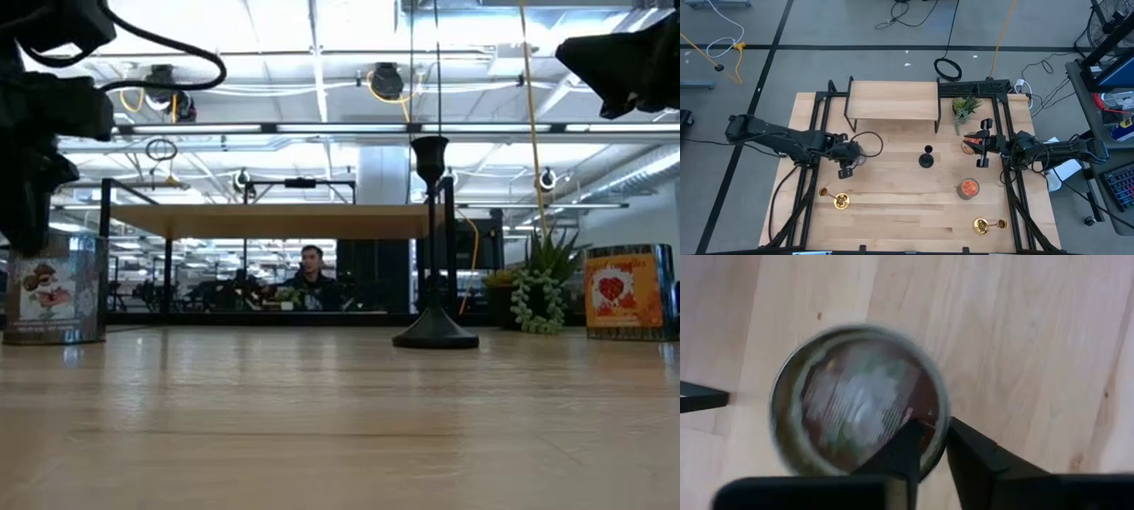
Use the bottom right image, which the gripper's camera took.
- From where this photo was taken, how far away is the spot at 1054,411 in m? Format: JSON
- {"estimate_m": 0.178}
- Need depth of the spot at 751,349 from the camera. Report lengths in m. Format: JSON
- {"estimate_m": 0.187}
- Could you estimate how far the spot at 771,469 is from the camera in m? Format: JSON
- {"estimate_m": 0.190}
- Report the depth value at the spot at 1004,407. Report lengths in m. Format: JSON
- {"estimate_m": 0.180}
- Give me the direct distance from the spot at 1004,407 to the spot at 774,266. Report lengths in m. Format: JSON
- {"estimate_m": 0.216}
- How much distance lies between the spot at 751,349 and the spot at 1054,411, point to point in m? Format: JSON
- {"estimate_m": 0.249}
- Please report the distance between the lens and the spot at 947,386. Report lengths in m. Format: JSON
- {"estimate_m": 0.181}
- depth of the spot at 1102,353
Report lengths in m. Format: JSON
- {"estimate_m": 0.175}
